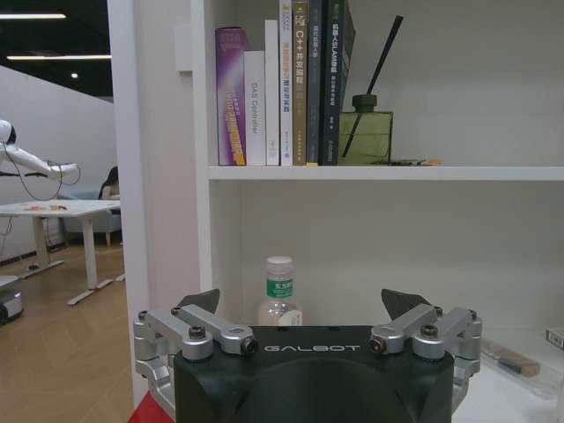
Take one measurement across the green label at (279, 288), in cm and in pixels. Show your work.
True size ~ 3.8 cm
Endpoints: (267, 288), (292, 288)
Size in the image = 292 - 267 = 25 px
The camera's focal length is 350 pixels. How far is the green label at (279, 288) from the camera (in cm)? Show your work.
Depth = focal length * true size / size in the image = 350 * 3.8 / 25 = 53.2 cm
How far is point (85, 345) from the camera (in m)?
2.160
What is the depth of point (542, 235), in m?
0.712
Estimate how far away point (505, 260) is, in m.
0.723
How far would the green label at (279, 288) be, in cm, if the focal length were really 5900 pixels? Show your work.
Depth = focal length * true size / size in the image = 5900 * 3.8 / 25 = 896.8 cm
